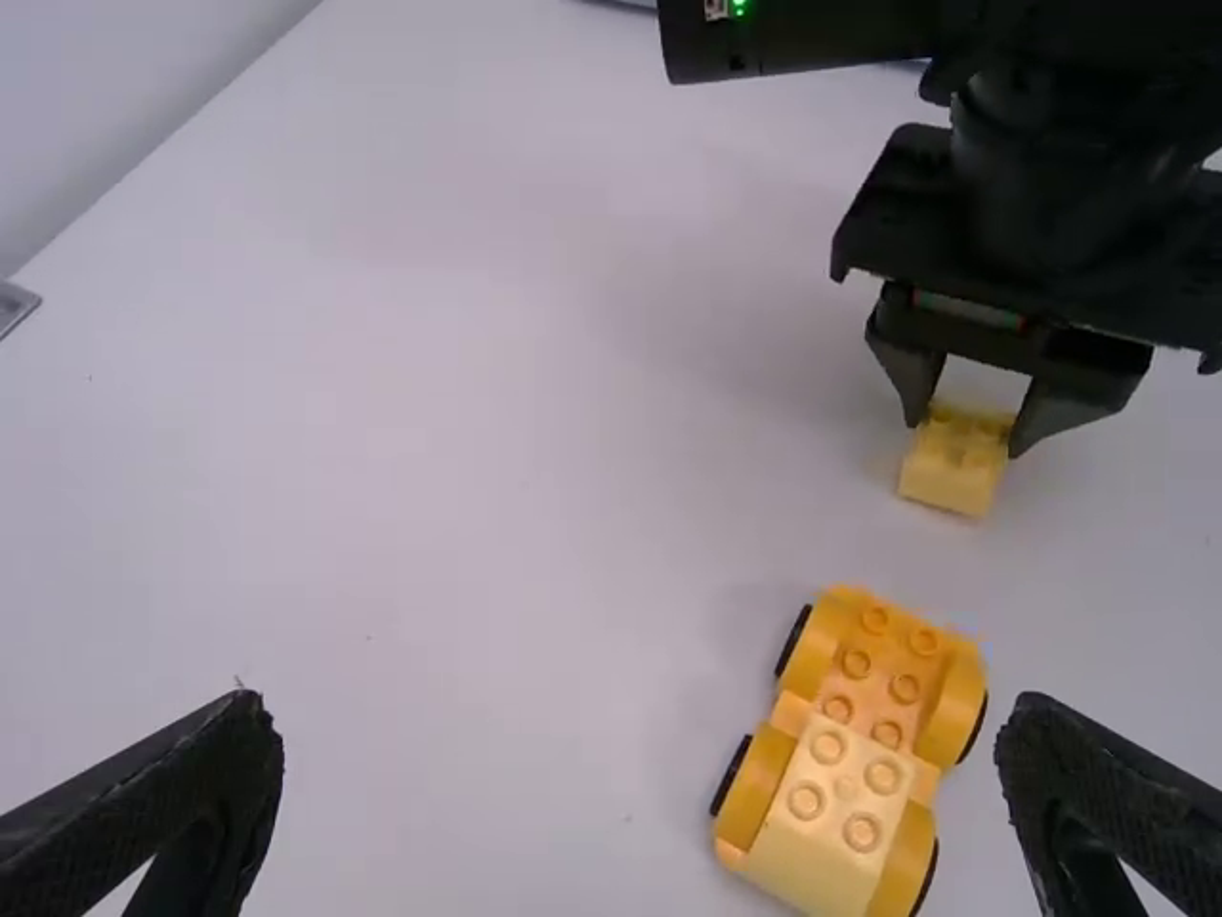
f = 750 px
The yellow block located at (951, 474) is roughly 3 cm across.
